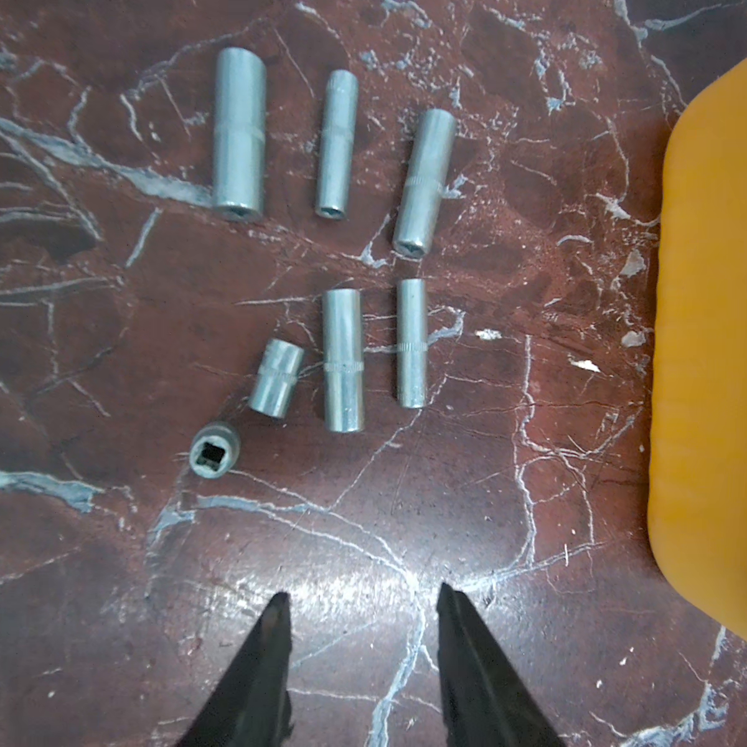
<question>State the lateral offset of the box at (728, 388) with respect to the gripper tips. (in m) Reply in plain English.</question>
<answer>0.130m right or so.</answer>
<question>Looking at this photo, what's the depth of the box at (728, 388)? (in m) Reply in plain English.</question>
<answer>Roughly 0.151m.</answer>
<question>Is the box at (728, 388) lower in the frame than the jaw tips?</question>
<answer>No.</answer>
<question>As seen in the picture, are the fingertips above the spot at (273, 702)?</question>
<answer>Yes.</answer>
